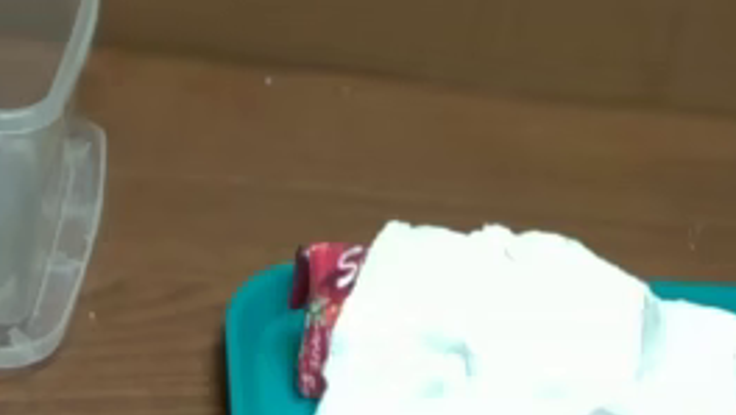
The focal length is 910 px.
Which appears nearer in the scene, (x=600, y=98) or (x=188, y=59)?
(x=188, y=59)

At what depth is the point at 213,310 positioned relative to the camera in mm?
381

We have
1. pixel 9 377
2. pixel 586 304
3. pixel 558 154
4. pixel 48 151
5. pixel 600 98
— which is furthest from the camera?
pixel 600 98

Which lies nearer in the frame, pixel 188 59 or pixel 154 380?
pixel 154 380

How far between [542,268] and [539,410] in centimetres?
6.3

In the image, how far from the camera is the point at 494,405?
1.068ft

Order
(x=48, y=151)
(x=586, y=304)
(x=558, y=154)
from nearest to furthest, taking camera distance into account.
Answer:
(x=48, y=151) < (x=586, y=304) < (x=558, y=154)

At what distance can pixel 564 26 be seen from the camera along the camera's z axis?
63.2 centimetres

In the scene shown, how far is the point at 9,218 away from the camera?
301 mm

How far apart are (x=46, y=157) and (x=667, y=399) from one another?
23.5 cm

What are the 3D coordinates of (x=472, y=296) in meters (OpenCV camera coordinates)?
(0.038, 0.034, 0.351)

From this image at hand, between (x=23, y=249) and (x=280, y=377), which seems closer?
(x=23, y=249)

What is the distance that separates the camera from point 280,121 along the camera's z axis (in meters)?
0.547

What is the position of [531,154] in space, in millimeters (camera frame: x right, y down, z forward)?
(98, -32, 567)

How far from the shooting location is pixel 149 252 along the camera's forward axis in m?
0.407

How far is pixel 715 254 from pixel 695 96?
20.8cm

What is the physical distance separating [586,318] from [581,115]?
30.9 cm

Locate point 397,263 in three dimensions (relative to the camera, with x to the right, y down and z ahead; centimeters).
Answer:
(1.0, 2.1, 35.4)

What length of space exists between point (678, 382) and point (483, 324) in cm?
7.3

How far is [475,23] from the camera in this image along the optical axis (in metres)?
0.621

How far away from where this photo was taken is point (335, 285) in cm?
34.6

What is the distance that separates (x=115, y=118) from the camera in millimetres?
512
